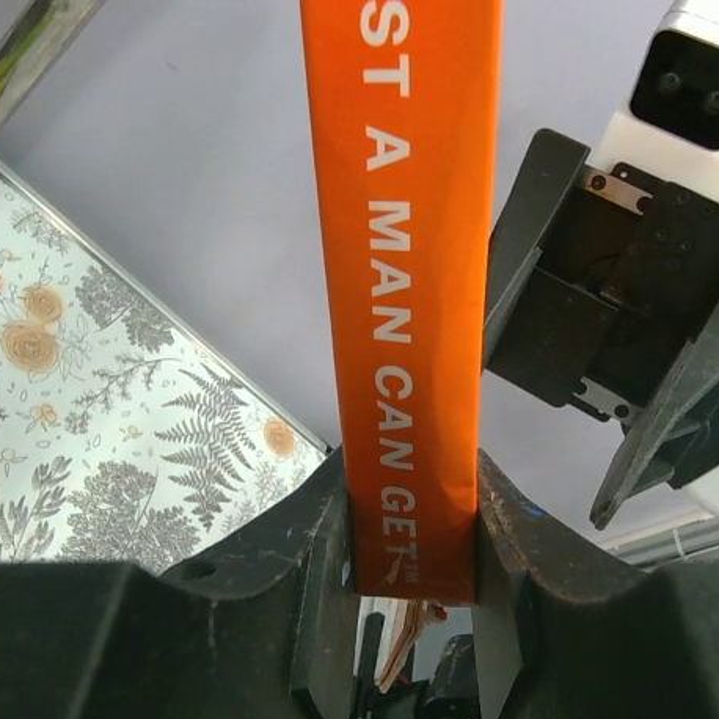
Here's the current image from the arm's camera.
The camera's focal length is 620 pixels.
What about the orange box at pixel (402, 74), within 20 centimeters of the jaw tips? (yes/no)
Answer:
yes
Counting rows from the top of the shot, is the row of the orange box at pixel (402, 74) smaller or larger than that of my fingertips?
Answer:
smaller
